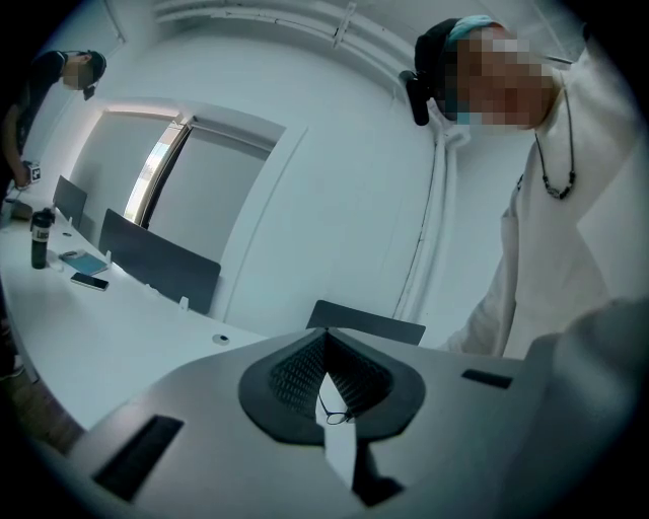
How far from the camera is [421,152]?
102.8 cm

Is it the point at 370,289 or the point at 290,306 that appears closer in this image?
the point at 290,306

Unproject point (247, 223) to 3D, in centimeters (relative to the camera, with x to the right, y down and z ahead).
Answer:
(-35.3, -15.4, 65.0)

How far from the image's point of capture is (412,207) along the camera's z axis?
0.991 metres

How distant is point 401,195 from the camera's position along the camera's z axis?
3.131ft

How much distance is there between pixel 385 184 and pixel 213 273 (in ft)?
3.533

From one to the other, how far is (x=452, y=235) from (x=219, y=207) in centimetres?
163.8

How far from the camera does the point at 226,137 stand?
74.0 cm

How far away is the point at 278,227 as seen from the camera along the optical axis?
716 millimetres

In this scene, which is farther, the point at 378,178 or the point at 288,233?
the point at 378,178

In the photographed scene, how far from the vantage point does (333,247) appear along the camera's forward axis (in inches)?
31.95

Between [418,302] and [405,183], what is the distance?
0.850 meters

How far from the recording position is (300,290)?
0.766 meters

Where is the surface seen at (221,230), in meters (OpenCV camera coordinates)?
(-0.614, -0.157, 0.803)

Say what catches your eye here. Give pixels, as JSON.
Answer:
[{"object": "glasses", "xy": [334, 417]}]

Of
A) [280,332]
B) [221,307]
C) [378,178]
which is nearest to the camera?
[221,307]

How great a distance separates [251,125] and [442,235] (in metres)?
1.475

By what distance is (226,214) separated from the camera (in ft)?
2.641
